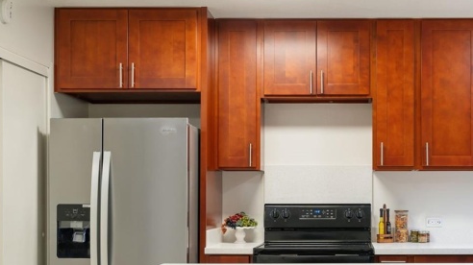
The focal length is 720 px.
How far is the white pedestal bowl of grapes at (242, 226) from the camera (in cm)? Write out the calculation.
Endpoints: (220, 227), (256, 227)
Physical span ≈ 25.0 cm
Apparent span = 256 - 220 = 36 px
Distance = focal length * physical span / apparent span = 720 * 25.0 / 36 = 500.0 cm
